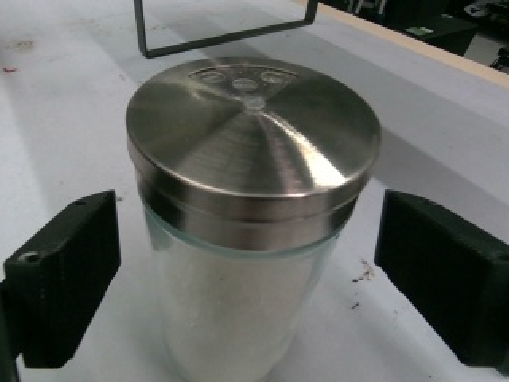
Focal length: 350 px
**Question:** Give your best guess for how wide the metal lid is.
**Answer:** about 0.043 m

